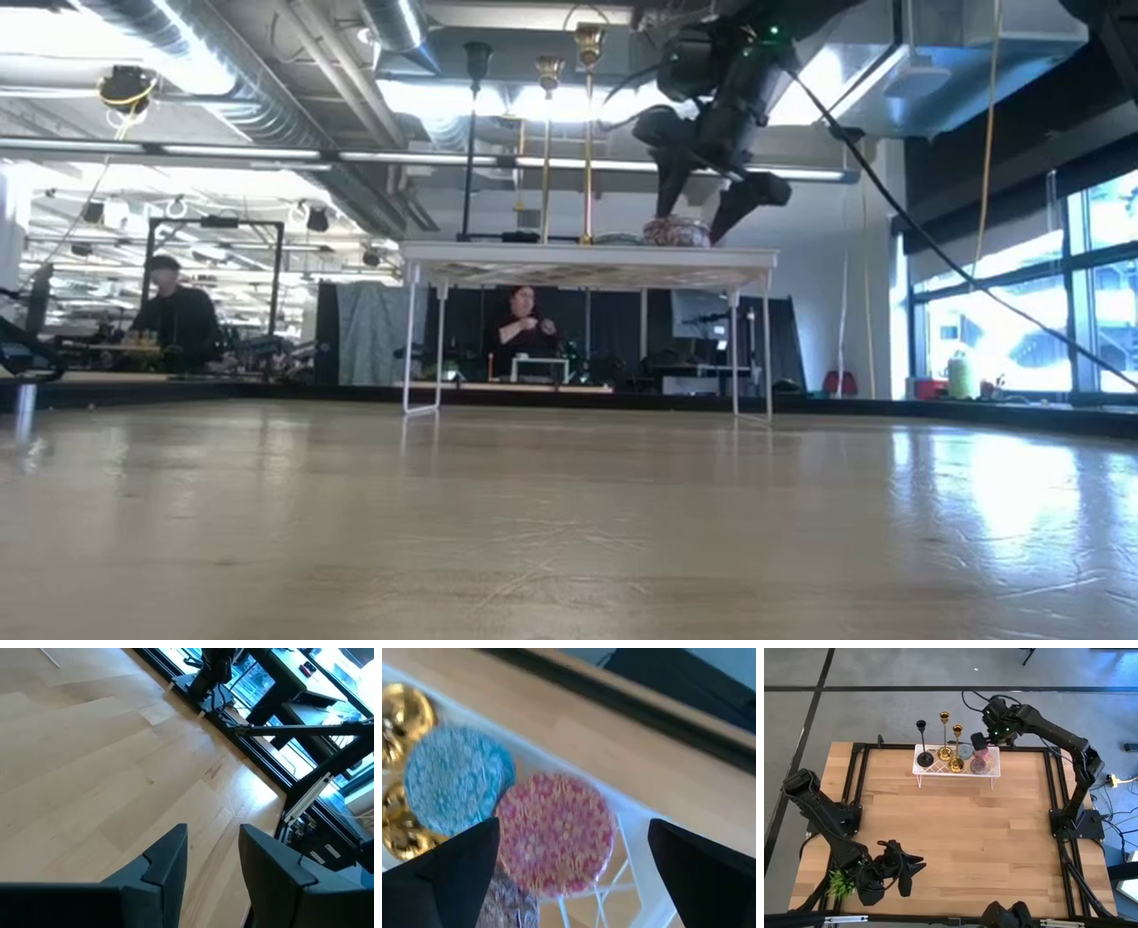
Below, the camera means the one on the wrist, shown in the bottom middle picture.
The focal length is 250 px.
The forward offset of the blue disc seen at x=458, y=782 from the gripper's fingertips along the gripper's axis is 0.03 m.
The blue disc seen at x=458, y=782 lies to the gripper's left.
